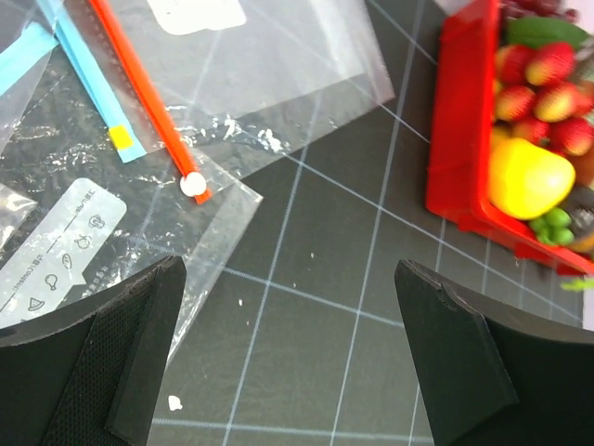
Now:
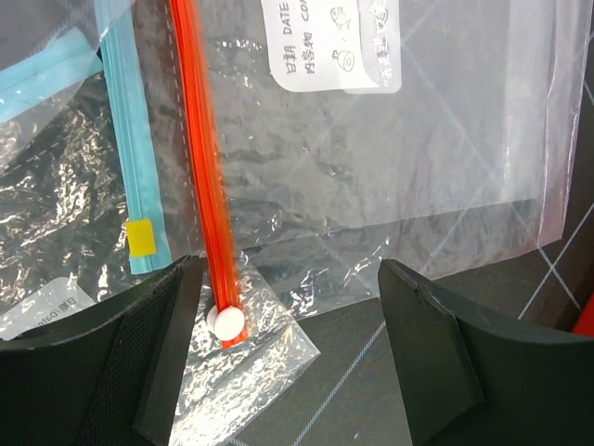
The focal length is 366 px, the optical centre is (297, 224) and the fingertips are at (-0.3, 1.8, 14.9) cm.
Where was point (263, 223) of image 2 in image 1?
[193, 118]
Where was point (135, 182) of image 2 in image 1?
[104, 106]
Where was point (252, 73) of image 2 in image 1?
[150, 28]
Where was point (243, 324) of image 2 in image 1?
[205, 186]
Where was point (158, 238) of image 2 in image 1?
[131, 136]
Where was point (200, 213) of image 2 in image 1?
[151, 119]
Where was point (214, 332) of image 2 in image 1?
[186, 193]
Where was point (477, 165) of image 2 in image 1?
[316, 59]
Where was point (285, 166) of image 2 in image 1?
[193, 82]
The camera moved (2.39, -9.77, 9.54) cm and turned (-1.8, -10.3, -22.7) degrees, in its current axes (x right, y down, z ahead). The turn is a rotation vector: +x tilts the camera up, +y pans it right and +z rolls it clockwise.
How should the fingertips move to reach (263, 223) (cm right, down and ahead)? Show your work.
In image 1: (193, 118)
Lens distortion: small
Corrected for the turn = (193, 118) rotated by (1.8, 10.3, 22.7) degrees = (309, 89)
Shift in y = 89 - 223 = -134 px
Pixels from centre = 89 - 224 = -135 px
Depth = (focal length * move down - pixels from centre * move ahead) / shift = (366 * (-9.77) - (-135) * 9.54) / (-134) = (-3575.82 - (-1287.9)) / (-134) = -2287.92 / (-134) = 17.1 cm
Right of the camera = (x - centre x) * depth / focal length = (263 - 297) * 17.1 / 366 = -1.6 cm
Down from the camera = (y - centre y) * depth / focal length = (223 - 224) * 17.1 / 366 = 0.0 cm
From the fingertips = (right, down, depth) - fingertips = (-1.6, 0.0, 17.1) - (-0.3, 1.8, 14.9) = (-1.3, -1.8, 2.2) cm
Between the fingers? no
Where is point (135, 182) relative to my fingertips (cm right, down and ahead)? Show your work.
In image 1: (104, 106)
Lens distortion: small
Corrected for the turn = (104, 106) rotated by (1.8, 10.3, 22.7) degrees = (236, 51)
Shift in y = 51 - 182 = -131 px
Pixels from centre = 51 - 224 = -173 px
Depth = (focal length * move down - pixels from centre * move ahead) / shift = (366 * (-9.77) - (-173) * 9.54) / (-131) = (-3575.82 - (-1650.42)) / (-131) = -1925.4 / (-131) = 14.7 cm
Right of the camera = (x - centre x) * depth / focal length = (135 - 297) * 14.7 / 366 = -6.5 cm
Down from the camera = (y - centre y) * depth / focal length = (182 - 224) * 14.7 / 366 = -1.7 cm
From the fingertips = (right, down, depth) - fingertips = (-6.5, -1.7, 14.7) - (-0.3, 1.8, 14.9) = (-6.2, -3.5, -0.2) cm
Between the fingers? no
